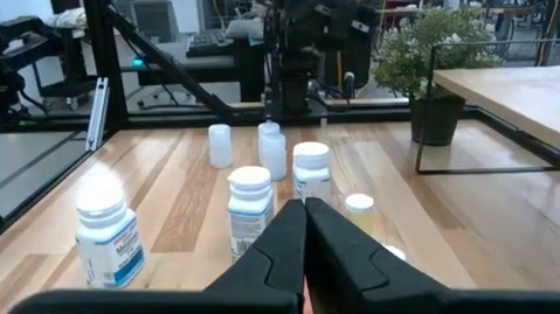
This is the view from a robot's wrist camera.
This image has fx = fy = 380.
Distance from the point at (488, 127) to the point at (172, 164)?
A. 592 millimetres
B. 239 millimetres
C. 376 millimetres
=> A
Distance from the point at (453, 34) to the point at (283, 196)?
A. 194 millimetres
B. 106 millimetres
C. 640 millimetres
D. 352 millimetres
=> D
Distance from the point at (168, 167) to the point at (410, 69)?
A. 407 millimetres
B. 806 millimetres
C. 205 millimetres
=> A
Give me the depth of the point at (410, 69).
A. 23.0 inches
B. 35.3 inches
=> A
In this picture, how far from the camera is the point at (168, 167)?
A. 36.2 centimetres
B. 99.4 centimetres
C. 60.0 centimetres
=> C
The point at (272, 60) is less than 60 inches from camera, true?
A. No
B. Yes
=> B
